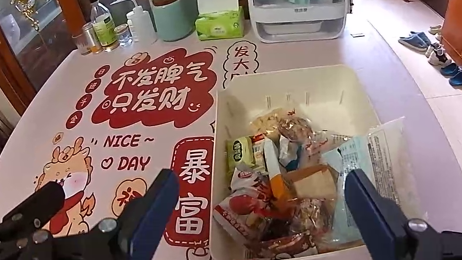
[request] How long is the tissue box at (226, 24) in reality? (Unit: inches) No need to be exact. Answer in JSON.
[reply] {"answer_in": 5}
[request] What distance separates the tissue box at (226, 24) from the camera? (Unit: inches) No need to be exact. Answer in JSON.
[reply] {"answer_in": 27}
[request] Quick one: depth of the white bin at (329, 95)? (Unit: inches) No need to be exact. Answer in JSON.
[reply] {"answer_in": 19}
